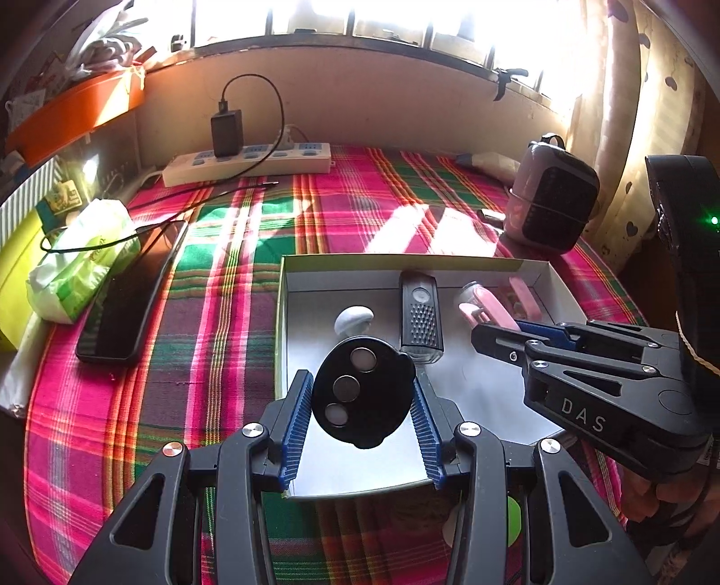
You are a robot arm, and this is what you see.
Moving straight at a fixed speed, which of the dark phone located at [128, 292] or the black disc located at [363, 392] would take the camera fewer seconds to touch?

The black disc

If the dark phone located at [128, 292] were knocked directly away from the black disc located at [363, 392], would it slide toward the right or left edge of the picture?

Left

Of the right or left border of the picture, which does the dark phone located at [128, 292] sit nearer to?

Left

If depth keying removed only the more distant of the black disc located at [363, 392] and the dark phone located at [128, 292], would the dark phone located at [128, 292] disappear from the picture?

Yes

